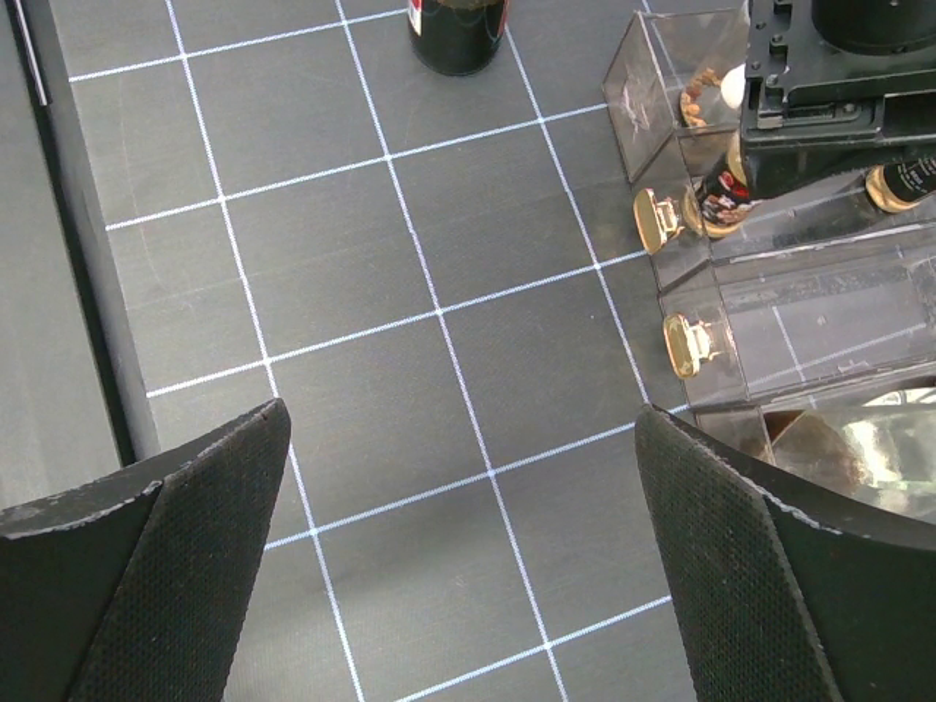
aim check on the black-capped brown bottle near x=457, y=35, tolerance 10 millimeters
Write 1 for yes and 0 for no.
0
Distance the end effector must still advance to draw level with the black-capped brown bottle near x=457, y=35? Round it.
Roughly 0.30 meters.
